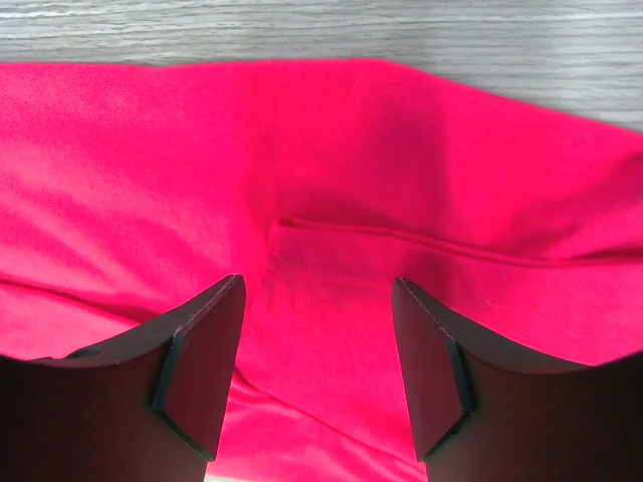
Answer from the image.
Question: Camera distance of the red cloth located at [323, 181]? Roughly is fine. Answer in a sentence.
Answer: The depth of the red cloth is 154 millimeters.

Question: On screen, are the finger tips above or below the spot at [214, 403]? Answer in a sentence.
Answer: In the image, the finger tips are above the spot at [214, 403].

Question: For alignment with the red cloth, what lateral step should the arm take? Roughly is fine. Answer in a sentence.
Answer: Measured sideways from the fingers, the position of the red cloth is 3 millimeters right.

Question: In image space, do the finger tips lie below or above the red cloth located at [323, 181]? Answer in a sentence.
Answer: In the picture, the finger tips are below the red cloth located at [323, 181].

